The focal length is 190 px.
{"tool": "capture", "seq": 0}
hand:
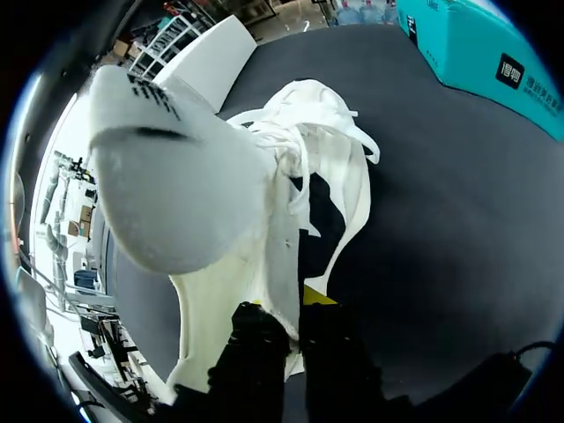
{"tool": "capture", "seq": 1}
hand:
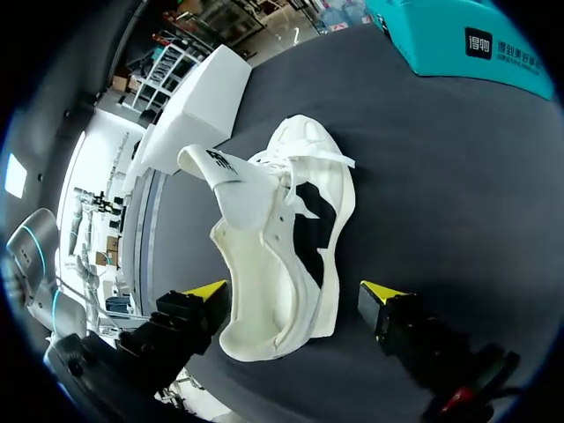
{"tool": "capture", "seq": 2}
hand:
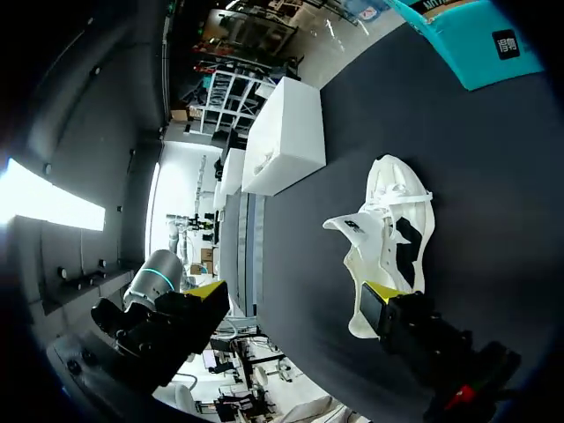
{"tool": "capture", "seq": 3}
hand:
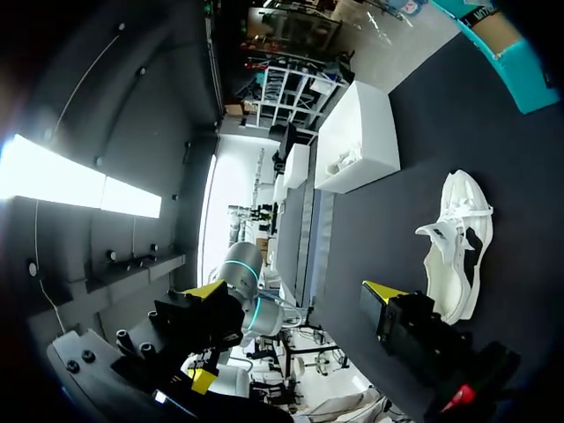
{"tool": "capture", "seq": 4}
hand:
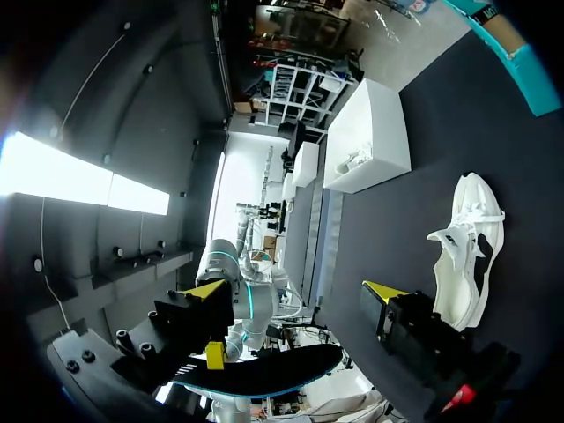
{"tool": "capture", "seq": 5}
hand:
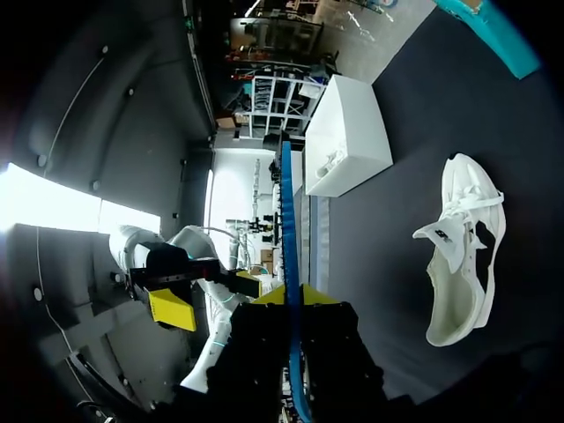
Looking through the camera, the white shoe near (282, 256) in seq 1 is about 13.0 cm away.
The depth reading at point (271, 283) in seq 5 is 423.7 cm.
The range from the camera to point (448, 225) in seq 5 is 16.1 cm.
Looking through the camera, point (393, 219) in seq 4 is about 50.3 cm away.
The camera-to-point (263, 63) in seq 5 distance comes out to 231.1 cm.
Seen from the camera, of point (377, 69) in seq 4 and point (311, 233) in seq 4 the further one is point (377, 69) in seq 4.
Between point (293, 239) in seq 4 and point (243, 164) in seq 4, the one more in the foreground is point (293, 239) in seq 4.
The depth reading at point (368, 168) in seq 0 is 17.5 cm.
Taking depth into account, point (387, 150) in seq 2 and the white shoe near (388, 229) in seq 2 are 18.8 cm apart.
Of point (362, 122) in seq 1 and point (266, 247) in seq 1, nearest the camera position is point (266, 247) in seq 1.
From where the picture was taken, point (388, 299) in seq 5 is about 41.3 cm away.
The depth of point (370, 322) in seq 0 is 14.2 cm.
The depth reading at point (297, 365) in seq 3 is 203.6 cm.
